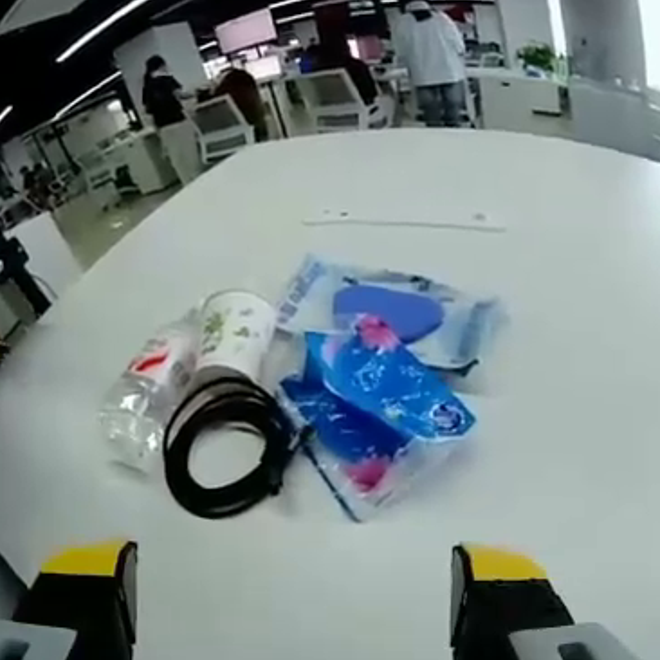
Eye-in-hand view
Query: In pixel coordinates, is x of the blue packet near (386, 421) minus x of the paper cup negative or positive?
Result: positive
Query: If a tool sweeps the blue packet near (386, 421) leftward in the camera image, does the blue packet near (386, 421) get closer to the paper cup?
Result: yes
